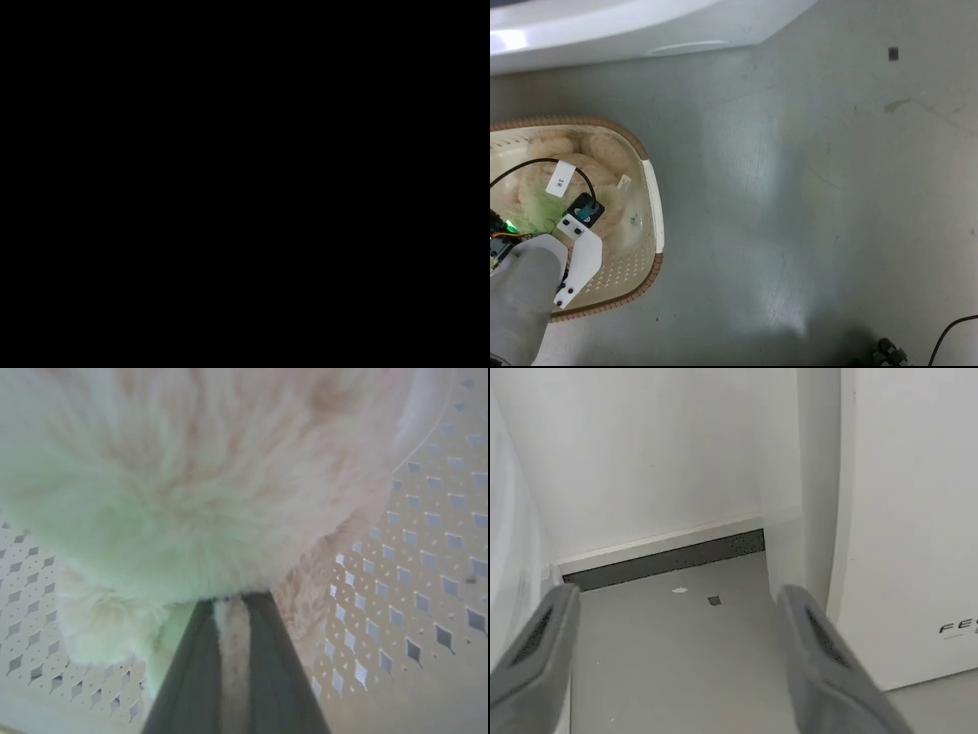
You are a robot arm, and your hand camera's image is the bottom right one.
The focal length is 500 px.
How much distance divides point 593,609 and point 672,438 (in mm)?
289

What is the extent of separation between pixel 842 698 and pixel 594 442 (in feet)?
2.188

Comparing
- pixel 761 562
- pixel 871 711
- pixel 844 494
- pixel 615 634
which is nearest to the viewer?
pixel 871 711

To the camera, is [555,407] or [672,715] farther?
[555,407]

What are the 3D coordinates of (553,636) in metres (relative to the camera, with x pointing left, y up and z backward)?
(0.034, -0.016, -0.090)

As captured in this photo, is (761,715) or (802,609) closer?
(802,609)

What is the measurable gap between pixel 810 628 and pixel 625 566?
2.375ft

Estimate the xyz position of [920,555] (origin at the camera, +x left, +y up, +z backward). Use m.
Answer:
(-0.160, -0.004, -0.451)

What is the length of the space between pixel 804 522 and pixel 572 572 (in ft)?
1.482

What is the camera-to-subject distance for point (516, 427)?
0.650 metres

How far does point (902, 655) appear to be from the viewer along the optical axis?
0.539m

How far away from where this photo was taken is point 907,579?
1.532 feet

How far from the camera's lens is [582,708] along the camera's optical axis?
60.2cm

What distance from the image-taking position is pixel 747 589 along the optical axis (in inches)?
30.02

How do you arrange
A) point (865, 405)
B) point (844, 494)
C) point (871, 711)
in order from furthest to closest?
1. point (844, 494)
2. point (865, 405)
3. point (871, 711)

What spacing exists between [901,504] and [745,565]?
42.1cm

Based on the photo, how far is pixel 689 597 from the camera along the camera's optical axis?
2.512ft

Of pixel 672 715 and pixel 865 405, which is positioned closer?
pixel 865 405

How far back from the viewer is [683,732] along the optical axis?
566 mm

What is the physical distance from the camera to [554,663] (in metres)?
0.084

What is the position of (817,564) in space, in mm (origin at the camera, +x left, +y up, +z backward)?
(-79, -13, -489)

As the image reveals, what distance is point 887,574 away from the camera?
45.8cm

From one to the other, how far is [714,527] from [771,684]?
0.284 m
